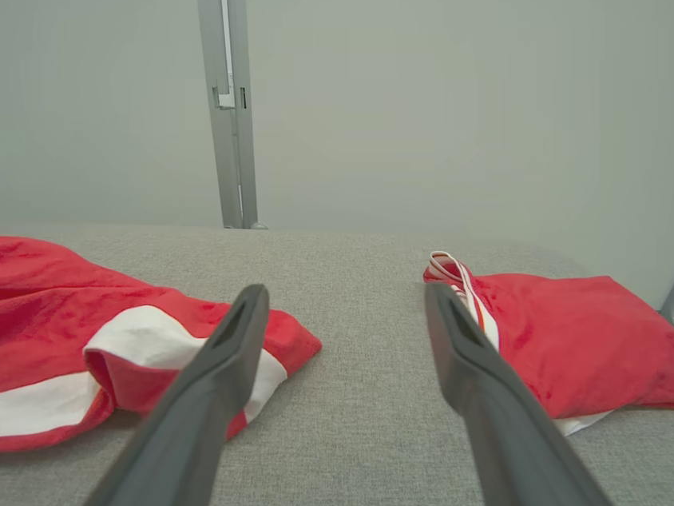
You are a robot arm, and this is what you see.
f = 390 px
Q1. What depth would a depth sensor at the camera report for the point at 320,169? I need it in cm. Number only.
A1. 77.0

Q2. What depth would a depth sensor at the camera report for the point at 24,69? I need it in cm. Number only.
A2. 67.8

Q3. What depth would a depth sensor at the camera report for the point at 45,26? I need it in cm. Number only.
A3. 64.7

Q4. What depth would a depth sensor at the camera report for the point at 489,145? I need it in cm. Number only.
A4. 73.5

Q5. What depth would a depth sensor at the camera report for the point at 533,348? I need it in cm. Number only.
A5. 26.4

Q6. What depth would a depth sensor at the camera report for the point at 414,488? I need it in cm. Number only.
A6. 21.0

Q7. Camera distance of the point at 100,212? I need it in cm. Number only.
A7. 80.2

